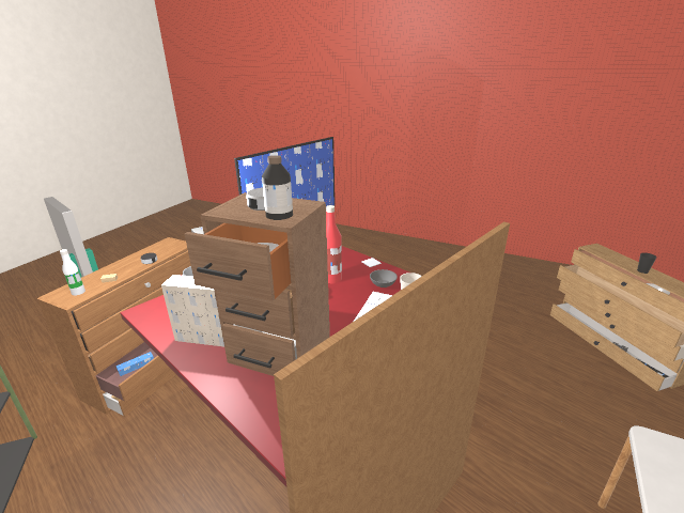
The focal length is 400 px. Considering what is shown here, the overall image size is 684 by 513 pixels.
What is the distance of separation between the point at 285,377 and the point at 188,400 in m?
1.836

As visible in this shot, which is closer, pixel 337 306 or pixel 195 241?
pixel 195 241

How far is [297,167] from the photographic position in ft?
5.330

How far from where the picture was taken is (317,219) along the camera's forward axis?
0.984 metres

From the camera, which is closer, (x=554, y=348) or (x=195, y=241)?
(x=195, y=241)

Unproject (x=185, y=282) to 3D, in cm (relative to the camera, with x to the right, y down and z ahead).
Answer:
(-45.7, 7.6, 115.4)

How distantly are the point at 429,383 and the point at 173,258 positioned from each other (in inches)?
69.39

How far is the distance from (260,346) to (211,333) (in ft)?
0.766

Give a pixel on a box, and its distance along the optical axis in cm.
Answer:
[192,311], 116.7 cm

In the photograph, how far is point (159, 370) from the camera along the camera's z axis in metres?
2.189

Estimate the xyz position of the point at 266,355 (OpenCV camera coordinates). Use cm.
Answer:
(-20.0, 26.2, 104.9)

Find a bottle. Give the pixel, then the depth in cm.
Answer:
(333, 247), 147.1 cm

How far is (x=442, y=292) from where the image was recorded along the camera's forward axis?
1.042 m

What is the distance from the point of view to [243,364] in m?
1.103

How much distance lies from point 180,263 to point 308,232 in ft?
5.589

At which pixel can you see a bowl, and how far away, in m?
[383, 277], 1.555 m

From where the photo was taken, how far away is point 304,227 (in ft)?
3.008

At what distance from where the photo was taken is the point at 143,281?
2.178 metres

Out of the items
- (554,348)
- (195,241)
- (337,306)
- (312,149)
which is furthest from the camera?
(554,348)

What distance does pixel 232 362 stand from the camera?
43.97 inches
